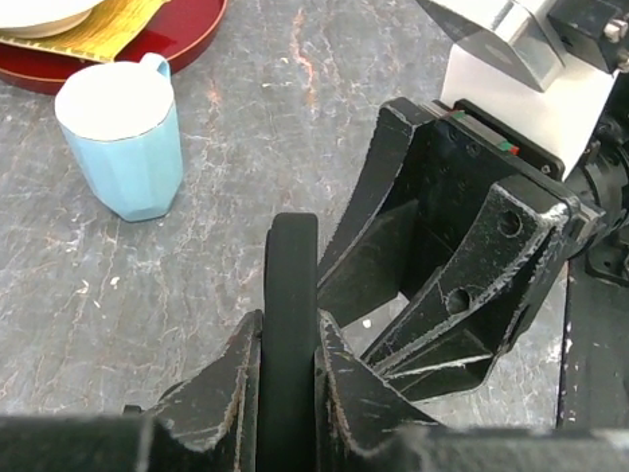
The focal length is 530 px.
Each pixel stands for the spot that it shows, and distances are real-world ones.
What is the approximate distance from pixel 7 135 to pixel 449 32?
465mm

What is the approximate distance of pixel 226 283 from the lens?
1.384 ft

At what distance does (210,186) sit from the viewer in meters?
0.48

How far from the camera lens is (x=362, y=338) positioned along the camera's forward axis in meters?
0.40

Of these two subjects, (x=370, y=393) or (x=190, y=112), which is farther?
(x=190, y=112)

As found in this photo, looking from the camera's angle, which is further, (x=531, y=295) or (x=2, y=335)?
(x=2, y=335)

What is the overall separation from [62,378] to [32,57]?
35.2cm

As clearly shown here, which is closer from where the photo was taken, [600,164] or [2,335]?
[600,164]

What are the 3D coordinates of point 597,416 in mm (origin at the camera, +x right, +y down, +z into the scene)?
(205, 131, 382)

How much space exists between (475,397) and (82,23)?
53.1cm

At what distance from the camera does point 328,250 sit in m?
0.22

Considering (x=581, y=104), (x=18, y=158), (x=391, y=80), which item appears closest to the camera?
(x=581, y=104)

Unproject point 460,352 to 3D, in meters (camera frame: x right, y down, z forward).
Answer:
(0.058, 0.046, 0.208)

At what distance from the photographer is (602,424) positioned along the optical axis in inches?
14.90

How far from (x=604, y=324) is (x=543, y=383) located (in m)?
0.08

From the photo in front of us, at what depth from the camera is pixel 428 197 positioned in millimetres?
216

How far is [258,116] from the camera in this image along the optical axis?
0.54 m

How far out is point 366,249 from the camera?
8.54 inches

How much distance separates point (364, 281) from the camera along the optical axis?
0.762 ft

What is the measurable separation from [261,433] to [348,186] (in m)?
0.40

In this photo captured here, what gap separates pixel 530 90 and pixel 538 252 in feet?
0.17

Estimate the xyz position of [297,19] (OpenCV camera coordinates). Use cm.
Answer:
(-2.1, -25.7, 63.5)

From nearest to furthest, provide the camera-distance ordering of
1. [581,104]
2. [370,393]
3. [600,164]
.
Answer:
[370,393], [581,104], [600,164]
